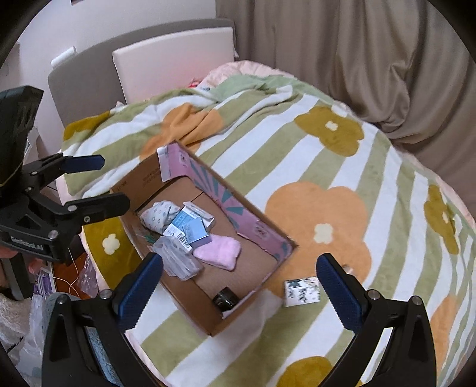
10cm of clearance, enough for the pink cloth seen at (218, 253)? yes
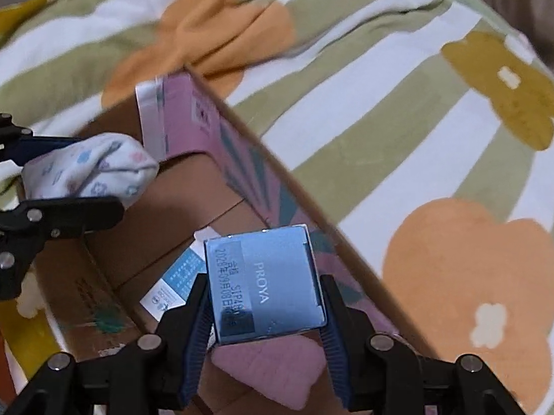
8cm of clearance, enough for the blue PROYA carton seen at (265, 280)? yes
